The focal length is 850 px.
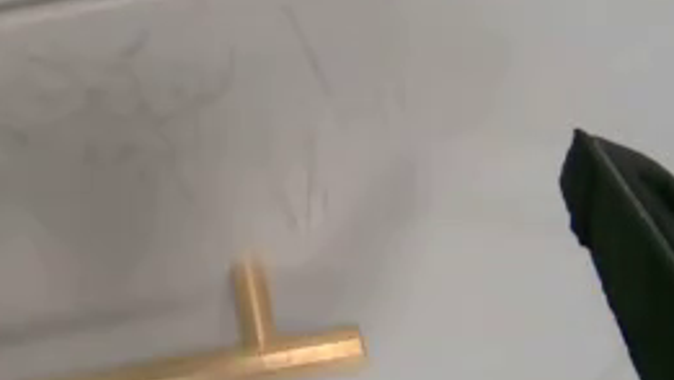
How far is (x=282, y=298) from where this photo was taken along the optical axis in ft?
1.025

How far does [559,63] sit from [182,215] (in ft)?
0.385

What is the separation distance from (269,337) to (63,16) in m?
0.158

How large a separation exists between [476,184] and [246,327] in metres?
0.097

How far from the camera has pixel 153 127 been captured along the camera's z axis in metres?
0.227

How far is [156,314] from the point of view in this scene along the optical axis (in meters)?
0.301

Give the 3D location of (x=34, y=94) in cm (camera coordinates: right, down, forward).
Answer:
(-7.7, -2.4, 20.5)

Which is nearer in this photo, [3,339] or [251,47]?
[251,47]

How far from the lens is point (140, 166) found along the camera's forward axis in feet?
0.783

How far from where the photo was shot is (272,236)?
0.920 ft

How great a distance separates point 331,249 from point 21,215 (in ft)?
0.351

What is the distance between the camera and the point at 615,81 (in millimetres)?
256

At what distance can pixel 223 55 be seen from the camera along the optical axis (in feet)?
0.699

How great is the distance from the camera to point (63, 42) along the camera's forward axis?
0.195m

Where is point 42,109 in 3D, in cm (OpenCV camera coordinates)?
(-7.6, -2.1, 21.0)

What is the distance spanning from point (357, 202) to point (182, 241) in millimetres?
58

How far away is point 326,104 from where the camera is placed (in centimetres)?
23.6

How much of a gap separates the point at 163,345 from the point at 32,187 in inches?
4.28

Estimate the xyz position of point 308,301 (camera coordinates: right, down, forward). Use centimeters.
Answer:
(-1.2, 4.1, 32.0)
